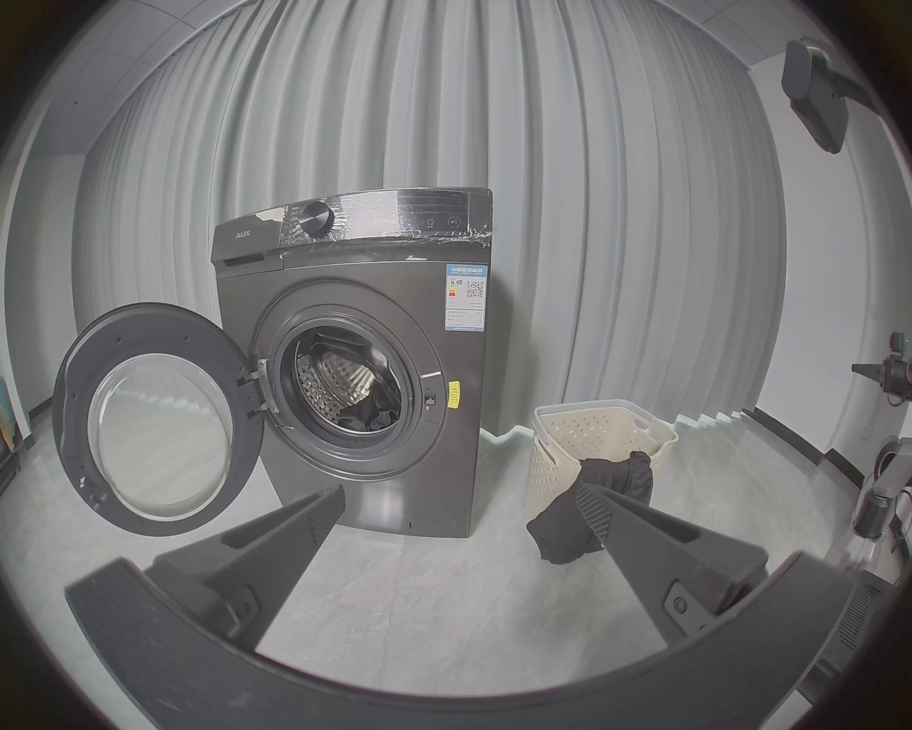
For the blue-and-white sticker versus the washing machine at (428, 476) in the camera frame, the vertical direction is up.
camera-frame move from the yellow tag at (452, 394) to the blue-and-white sticker at (466, 297): 0.9 inches to the right, 6.6 inches up and 2.3 inches back
